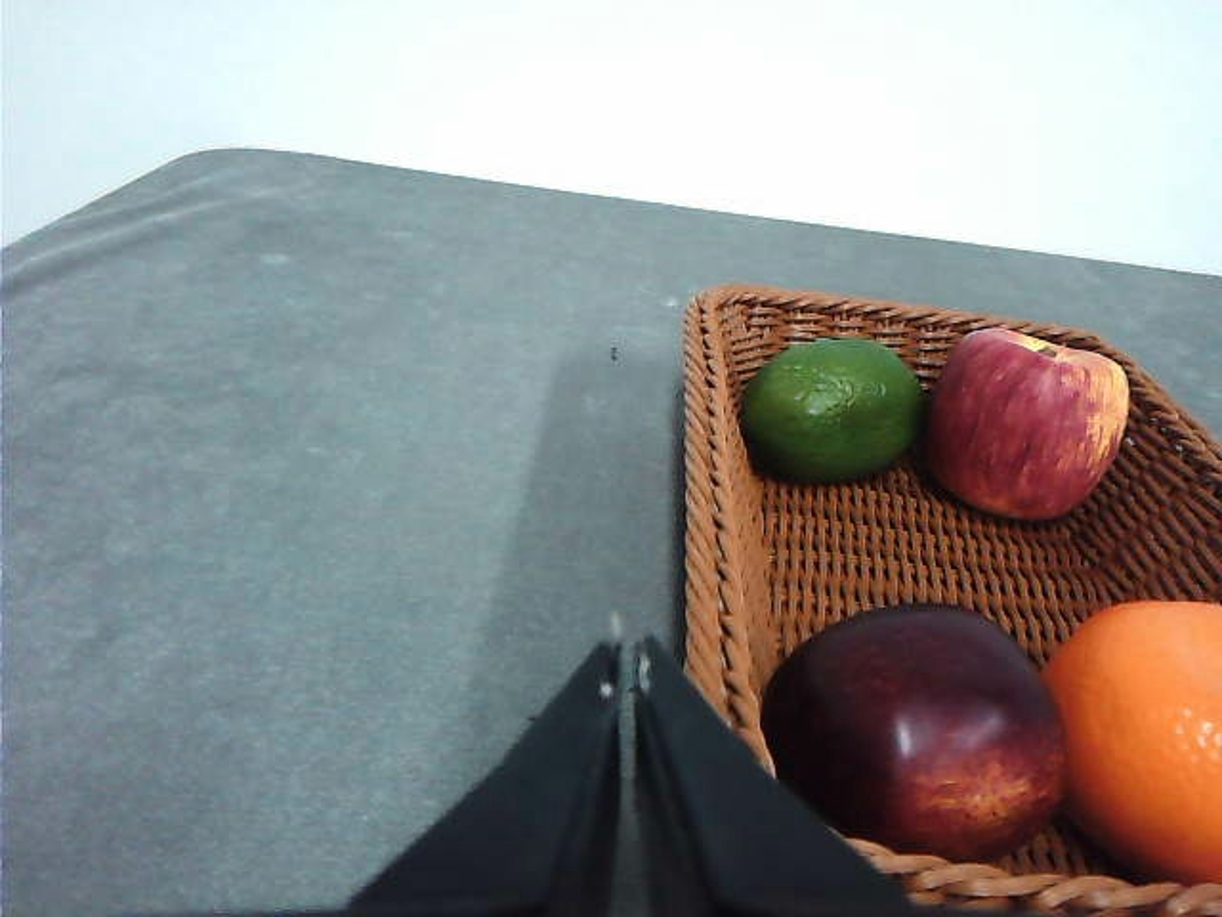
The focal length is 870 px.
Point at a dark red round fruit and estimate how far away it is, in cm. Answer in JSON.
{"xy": [915, 726], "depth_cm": 19.0}
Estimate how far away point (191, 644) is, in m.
0.269
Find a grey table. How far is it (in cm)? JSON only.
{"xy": [287, 497], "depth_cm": 33.6}
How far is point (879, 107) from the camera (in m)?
0.669
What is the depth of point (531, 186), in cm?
72.0
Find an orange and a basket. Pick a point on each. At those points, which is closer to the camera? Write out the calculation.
Orange: pixel (1144, 734), depth ≈ 20.2 cm
Basket: pixel (711, 554), depth ≈ 23.2 cm
Compare the depths: 20.2 < 23.2
Answer: orange
